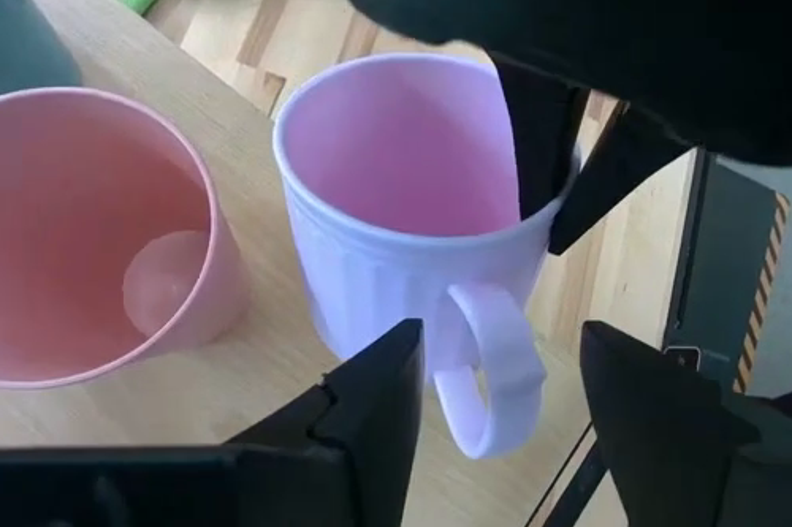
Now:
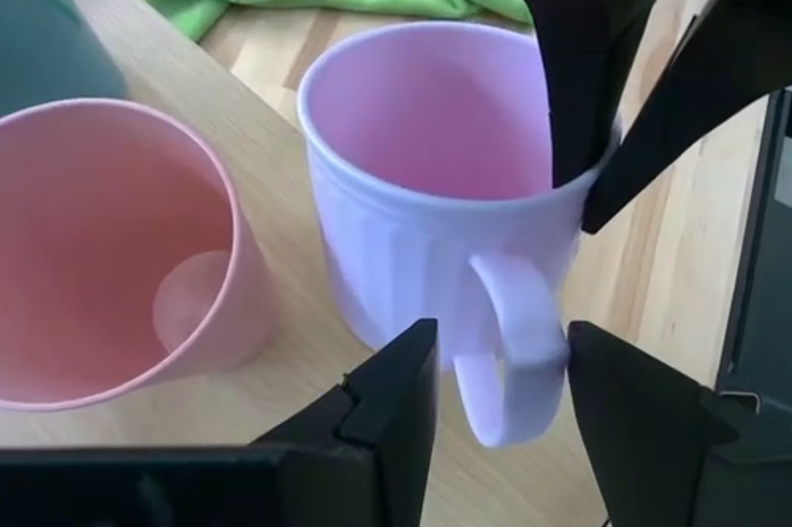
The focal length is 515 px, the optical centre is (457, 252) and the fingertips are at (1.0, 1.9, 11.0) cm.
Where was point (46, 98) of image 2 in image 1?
[8, 86]
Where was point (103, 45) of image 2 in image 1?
[47, 20]
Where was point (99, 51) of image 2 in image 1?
[43, 27]
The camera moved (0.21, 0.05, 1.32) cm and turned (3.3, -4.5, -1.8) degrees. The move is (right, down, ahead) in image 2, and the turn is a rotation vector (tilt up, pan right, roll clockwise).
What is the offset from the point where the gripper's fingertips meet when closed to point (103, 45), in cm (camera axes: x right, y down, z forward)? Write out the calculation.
Same point in image 1: (47, 20)
Lens distortion: small
Without the rotation = (47, 20) rotated by (-3.3, 4.5, 1.8) degrees = (124, 55)
Shift in x = 124 - 103 = 21 px
Pixels from centre = 124 - 457 = -333 px
Depth = (focal length * move right - pixels from centre * move ahead) / shift = (515 * 0.21 - (-333) * 1.32) / 21 = (108.15 - (-439.56)) / 21 = 547.71 / 21 = 26.1 cm
Right of the camera ~ -18.2 cm
Down from the camera ~ -10.7 cm
Offset = (right, down, depth) - fingertips = (-18.2, -10.7, 26.1) - (1.0, 1.9, 11.0) = (-19.2, -12.6, 15.1) cm
Between the fingers? no
